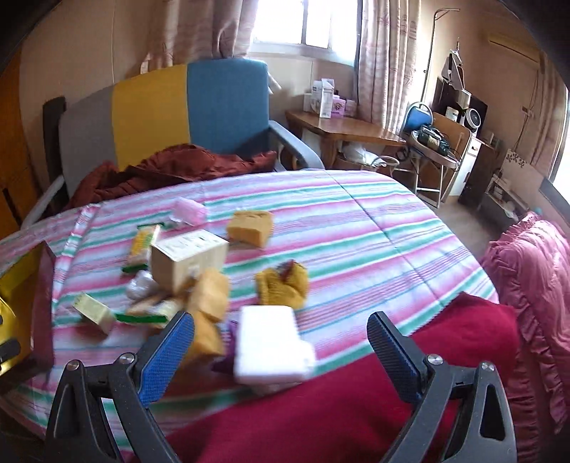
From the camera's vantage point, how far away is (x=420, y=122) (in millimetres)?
1225

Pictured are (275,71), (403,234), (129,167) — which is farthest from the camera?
(275,71)

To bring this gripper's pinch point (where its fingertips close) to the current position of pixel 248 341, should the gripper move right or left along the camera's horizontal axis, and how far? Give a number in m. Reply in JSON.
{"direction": "left", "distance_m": 0.030}

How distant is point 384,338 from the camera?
0.288 feet

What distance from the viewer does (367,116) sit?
3.727 ft

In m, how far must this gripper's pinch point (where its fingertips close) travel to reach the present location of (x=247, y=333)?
0.083

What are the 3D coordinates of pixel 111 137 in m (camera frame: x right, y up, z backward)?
(-0.806, 0.530, -0.712)

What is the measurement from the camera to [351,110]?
1141 mm

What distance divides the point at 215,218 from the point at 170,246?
0.528 ft

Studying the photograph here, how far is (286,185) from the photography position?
1.619 ft

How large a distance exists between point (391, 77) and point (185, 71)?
3.600ft

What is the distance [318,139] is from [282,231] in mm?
734

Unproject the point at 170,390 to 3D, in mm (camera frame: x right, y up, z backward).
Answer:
(-122, -156, -183)

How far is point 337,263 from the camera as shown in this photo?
0.334 metres

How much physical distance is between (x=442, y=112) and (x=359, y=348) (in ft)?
6.686

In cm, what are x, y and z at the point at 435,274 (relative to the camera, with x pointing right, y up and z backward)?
(28.0, -4.6, -32.6)

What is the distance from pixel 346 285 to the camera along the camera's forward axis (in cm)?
30.5

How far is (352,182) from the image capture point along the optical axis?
53.6 centimetres

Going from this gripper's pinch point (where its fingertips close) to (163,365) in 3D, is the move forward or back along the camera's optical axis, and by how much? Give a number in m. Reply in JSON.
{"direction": "back", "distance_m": 0.056}

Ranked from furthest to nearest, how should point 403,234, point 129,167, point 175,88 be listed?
point 175,88
point 129,167
point 403,234

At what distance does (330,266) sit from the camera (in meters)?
0.328

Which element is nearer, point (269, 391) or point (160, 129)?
point (269, 391)

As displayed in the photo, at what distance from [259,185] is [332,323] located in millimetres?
347

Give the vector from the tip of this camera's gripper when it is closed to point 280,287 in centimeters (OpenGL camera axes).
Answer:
(-0.2, -0.9, -12.9)

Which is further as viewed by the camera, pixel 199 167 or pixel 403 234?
pixel 199 167

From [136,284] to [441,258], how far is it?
0.530 m

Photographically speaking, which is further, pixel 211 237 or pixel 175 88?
pixel 175 88
